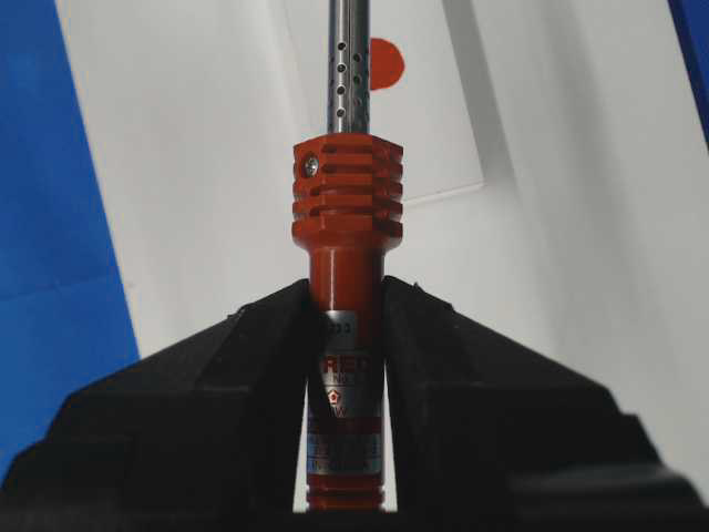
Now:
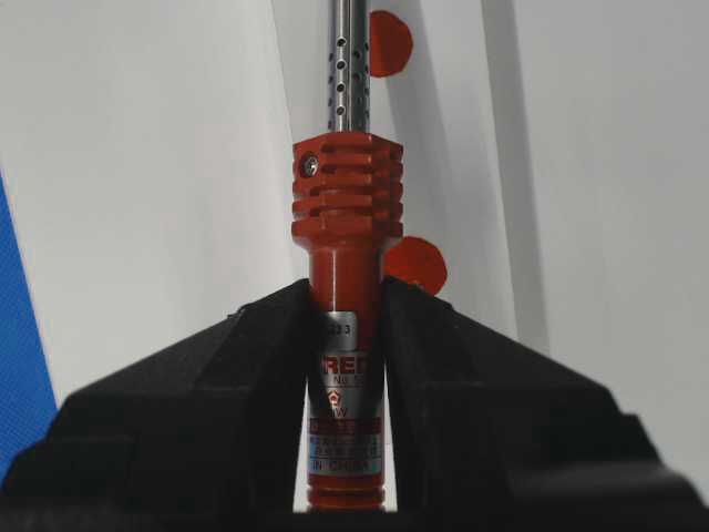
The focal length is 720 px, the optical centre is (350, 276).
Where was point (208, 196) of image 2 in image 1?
[221, 44]
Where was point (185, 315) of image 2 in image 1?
[206, 138]
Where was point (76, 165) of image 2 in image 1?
[121, 31]
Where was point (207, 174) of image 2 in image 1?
[219, 27]
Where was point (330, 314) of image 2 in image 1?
moved
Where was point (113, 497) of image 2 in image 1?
on the gripper
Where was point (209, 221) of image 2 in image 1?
[222, 62]
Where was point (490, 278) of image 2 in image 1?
[441, 67]
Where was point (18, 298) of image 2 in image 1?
[78, 145]
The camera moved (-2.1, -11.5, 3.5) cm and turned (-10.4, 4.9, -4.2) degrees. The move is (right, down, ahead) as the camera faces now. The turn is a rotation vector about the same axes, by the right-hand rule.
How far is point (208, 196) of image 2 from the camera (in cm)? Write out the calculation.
Same point in image 1: (221, 44)
Lens distortion: small
Without the rotation = (221, 44) rotated by (10.4, -4.9, 4.2) degrees = (167, -130)
Parallax in y = -130 − 196 = -326 px
Pixels from centre = -130 − 276 = -406 px
Depth = (focal length × move down − pixels from centre × move ahead) ÷ parallax = (720 × (-11.5) − (-406) × 3.5) ÷ (-326) = (-8280 − (-1421)) ÷ (-326) = -6859 ÷ (-326) = 21.0 cm
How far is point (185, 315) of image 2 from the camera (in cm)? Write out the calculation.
Same point in image 1: (206, 138)
Lens distortion: small
Without the rotation = (206, 138) rotated by (10.4, -4.9, 4.2) degrees = (147, -22)
Parallax in y = -22 − 315 = -337 px
Pixels from centre = -22 − 276 = -298 px
Depth = (focal length × move down − pixels from centre × move ahead) ÷ parallax = (720 × (-11.5) − (-298) × 3.5) ÷ (-337) = (-8280 − (-1043)) ÷ (-337) = -7237 ÷ (-337) = 21.5 cm
